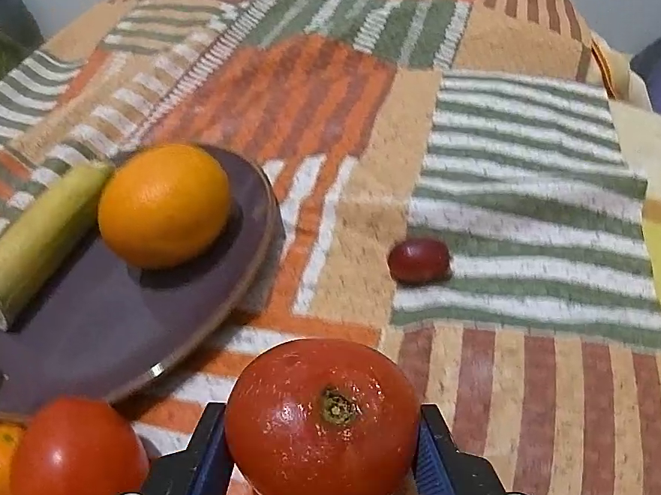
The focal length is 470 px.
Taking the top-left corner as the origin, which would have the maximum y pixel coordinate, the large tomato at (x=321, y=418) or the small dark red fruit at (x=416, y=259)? The large tomato.
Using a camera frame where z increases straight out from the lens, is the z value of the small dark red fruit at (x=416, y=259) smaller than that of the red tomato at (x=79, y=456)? No.
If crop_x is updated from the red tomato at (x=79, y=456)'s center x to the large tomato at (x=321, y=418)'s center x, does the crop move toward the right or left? Right.
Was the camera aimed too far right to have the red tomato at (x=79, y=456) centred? Yes.
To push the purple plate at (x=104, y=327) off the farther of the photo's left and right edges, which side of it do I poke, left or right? Left.
